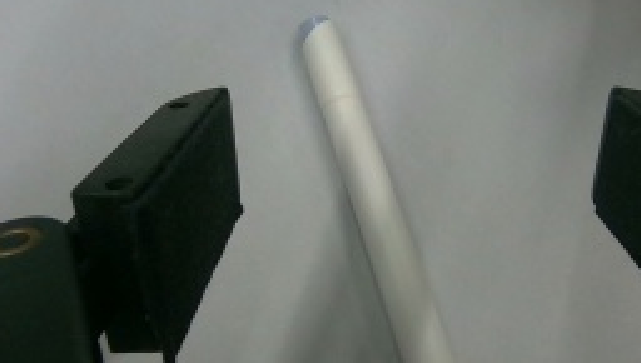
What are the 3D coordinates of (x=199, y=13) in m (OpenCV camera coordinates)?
(-0.038, -0.053, 0.175)

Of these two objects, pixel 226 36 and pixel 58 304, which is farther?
pixel 226 36

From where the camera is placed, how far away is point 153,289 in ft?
0.25

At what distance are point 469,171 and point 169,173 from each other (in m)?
0.11

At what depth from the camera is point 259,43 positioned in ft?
0.57

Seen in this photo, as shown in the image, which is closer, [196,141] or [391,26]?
[196,141]

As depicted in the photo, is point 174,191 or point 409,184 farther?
point 409,184

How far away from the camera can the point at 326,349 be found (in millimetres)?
150

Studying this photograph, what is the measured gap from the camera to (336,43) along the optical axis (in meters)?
0.16

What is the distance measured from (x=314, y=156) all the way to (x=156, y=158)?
87 mm

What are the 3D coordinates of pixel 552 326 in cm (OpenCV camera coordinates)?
(6.9, 4.3, 15.6)

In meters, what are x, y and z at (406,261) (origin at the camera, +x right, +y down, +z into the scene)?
(0.024, 0.022, 0.147)

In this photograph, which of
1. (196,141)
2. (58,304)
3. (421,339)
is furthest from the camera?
(421,339)

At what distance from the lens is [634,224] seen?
9.3cm

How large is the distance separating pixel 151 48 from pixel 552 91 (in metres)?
0.13

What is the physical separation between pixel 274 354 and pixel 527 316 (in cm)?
7.3

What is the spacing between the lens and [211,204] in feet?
0.31

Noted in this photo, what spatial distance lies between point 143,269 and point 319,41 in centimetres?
10.6

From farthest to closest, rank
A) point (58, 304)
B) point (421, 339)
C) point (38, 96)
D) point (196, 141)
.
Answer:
point (38, 96) > point (421, 339) > point (196, 141) > point (58, 304)

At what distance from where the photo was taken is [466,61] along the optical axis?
17.8cm

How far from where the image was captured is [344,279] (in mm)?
156

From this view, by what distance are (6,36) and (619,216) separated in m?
0.17

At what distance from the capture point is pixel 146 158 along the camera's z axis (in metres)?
0.08
